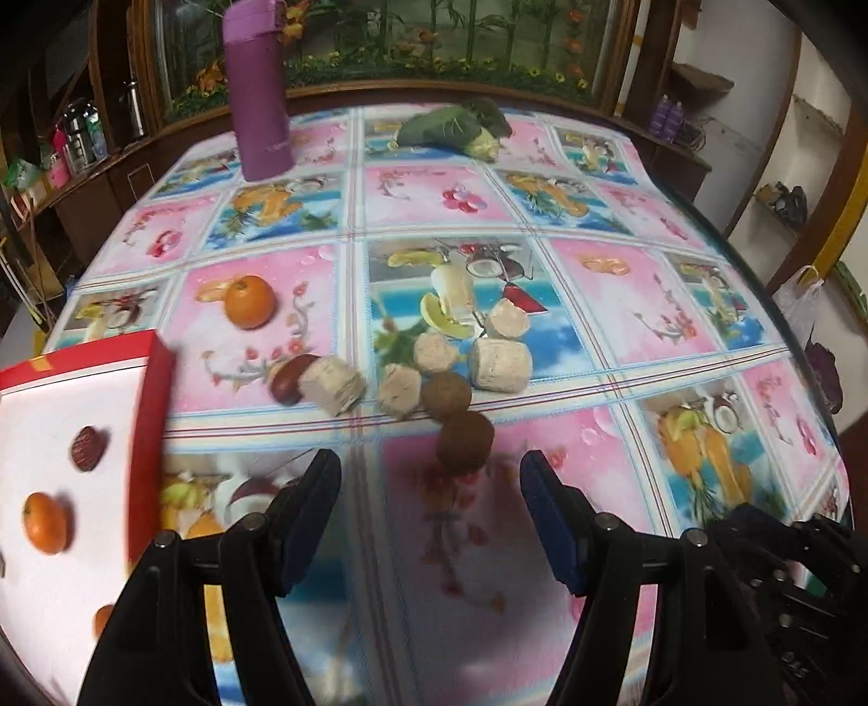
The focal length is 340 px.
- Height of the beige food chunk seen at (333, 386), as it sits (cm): 2
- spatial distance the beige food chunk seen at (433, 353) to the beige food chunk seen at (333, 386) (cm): 5
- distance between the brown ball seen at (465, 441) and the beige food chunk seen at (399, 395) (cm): 4
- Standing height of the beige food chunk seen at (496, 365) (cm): 2
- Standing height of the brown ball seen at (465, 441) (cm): 2
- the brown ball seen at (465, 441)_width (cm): 2
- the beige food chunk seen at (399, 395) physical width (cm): 2
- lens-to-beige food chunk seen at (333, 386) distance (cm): 14
